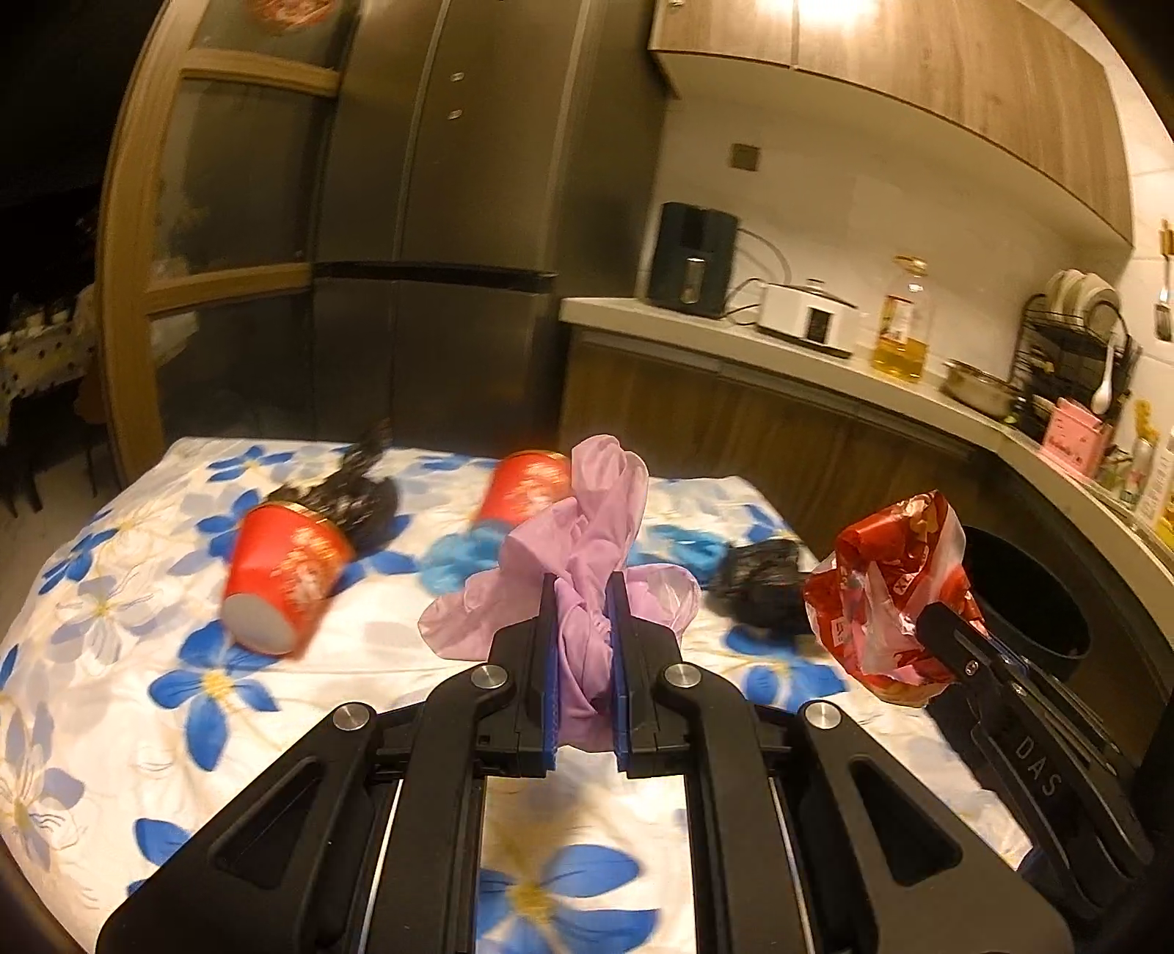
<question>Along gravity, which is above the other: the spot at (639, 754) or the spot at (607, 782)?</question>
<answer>The spot at (639, 754).</answer>
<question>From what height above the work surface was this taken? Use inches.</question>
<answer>8.4 inches.</answer>
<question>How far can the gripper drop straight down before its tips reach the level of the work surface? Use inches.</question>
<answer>5.0 inches.</answer>
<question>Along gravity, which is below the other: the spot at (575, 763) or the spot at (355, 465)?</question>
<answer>The spot at (575, 763).</answer>
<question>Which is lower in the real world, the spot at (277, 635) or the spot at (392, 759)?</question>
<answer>The spot at (277, 635).</answer>
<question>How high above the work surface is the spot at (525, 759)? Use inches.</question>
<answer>5.6 inches.</answer>
